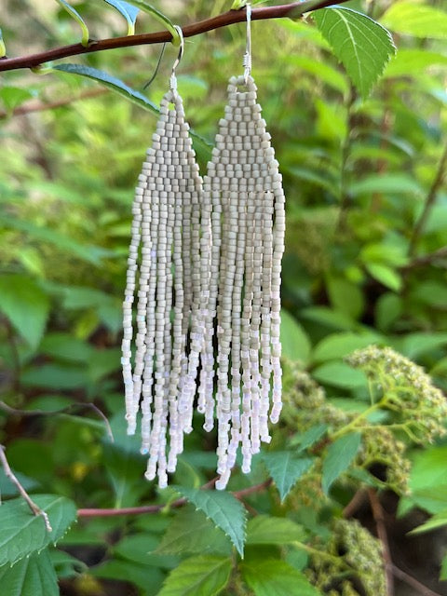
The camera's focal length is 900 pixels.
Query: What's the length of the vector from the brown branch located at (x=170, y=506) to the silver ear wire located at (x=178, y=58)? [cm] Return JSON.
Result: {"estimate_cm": 10.7}
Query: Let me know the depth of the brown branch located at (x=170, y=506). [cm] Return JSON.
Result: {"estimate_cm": 22.2}
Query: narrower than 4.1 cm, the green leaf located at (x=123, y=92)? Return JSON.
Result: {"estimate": true}
